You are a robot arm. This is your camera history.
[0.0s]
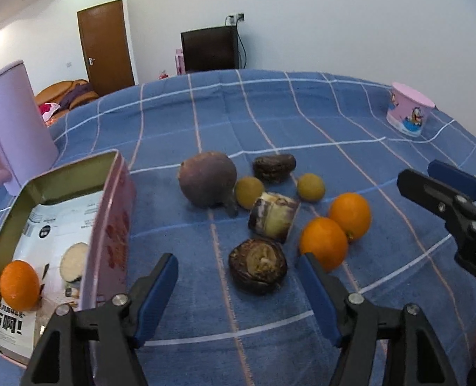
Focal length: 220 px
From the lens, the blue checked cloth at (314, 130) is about 29.3 cm away.
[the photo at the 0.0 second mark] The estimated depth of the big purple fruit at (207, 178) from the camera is 16.3 cm.
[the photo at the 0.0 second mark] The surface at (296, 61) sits 114.0 cm from the camera.
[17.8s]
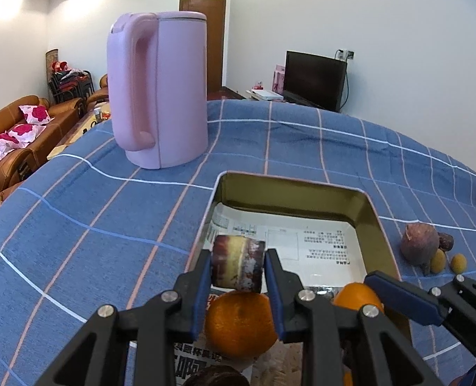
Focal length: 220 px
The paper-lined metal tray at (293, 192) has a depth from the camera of 20.6 cm.
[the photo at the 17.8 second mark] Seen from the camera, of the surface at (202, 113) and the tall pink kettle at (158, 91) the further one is the surface at (202, 113).
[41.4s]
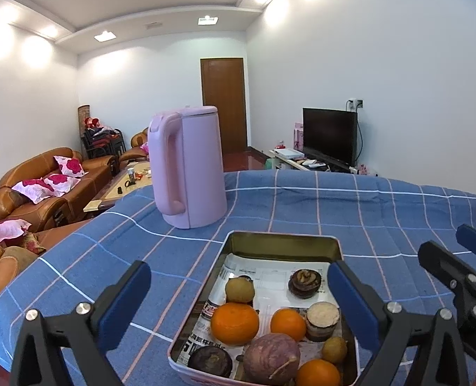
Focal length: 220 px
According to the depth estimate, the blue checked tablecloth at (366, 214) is 37.3 cm from the camera.
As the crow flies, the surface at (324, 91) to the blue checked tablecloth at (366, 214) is 192.8 cm.
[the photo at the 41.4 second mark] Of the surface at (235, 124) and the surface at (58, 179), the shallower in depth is the surface at (58, 179).
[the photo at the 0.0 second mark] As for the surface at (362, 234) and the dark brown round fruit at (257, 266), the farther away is the surface at (362, 234).
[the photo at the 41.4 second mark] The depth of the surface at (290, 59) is 230.0 cm.
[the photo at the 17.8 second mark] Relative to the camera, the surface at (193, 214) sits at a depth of 21.6 cm.
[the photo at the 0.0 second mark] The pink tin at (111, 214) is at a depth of 13.9 cm.
